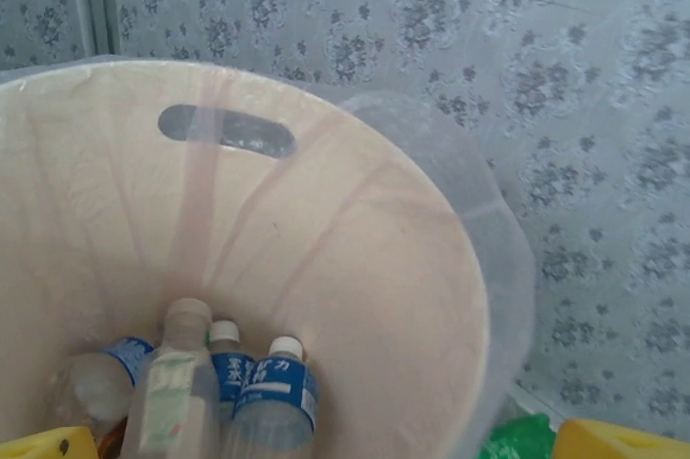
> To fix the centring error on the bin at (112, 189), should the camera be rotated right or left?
Left.
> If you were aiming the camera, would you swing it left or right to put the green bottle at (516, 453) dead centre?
Right.
